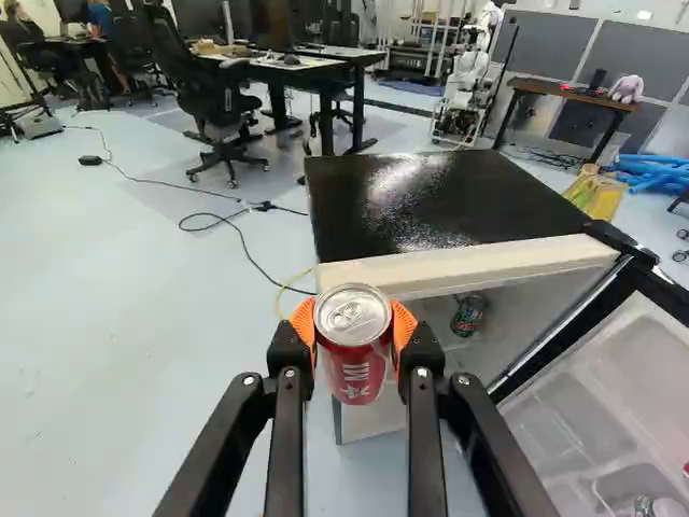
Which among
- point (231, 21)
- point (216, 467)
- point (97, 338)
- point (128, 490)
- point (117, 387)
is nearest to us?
point (216, 467)

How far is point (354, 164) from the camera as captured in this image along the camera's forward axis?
0.549m

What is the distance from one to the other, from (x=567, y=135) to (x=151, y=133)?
4564mm

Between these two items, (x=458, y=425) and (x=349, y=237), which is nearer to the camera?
(x=458, y=425)

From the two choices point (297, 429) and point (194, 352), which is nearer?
point (297, 429)

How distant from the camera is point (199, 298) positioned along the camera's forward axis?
4.090 feet

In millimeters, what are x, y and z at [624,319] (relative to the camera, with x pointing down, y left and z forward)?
(71, -375, 348)

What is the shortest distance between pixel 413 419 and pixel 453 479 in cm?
96.6

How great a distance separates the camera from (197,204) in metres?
1.851

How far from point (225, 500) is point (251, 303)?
1233 millimetres

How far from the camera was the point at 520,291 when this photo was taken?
55.4 cm

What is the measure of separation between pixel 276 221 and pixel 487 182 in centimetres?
147.0

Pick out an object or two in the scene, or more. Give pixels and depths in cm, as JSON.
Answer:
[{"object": "floor", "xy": [118, 312], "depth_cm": 117.1}]

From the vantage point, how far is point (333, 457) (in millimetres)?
820

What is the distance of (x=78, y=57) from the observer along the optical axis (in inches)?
123.22

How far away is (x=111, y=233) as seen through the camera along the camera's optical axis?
1584 mm

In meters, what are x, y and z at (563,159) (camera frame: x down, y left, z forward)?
(-1.166, -2.253, 2.737)

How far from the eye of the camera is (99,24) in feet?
9.209
